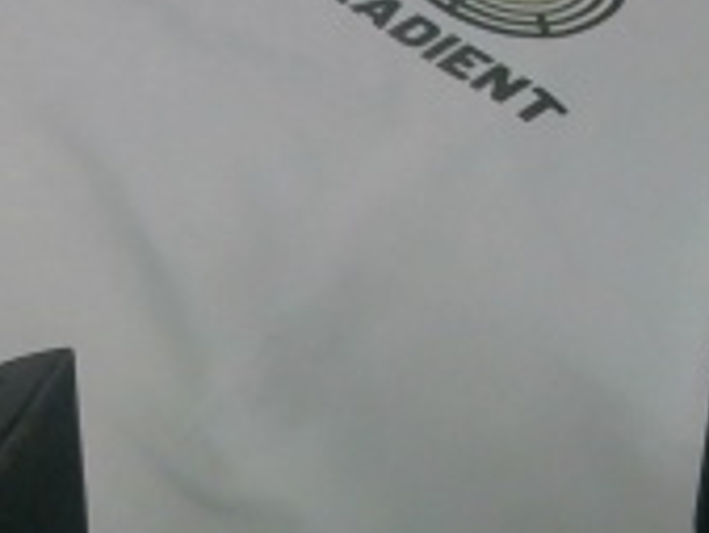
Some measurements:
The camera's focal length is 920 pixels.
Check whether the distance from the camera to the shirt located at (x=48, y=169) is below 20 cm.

yes

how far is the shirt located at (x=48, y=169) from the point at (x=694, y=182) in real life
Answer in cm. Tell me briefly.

The point at (x=694, y=182) and the shirt located at (x=48, y=169) sit about 11.8 cm from each other.

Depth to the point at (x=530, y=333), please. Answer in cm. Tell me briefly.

From the lens, the point at (x=530, y=333) is about 15.1 cm away.

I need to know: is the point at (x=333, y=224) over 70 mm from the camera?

yes

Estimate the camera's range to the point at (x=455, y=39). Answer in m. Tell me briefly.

The distance from the camera to the point at (x=455, y=39) is 0.188 m.

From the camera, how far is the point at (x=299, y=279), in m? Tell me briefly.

From where the picture was taken, the point at (x=299, y=279) is about 0.155 m away.

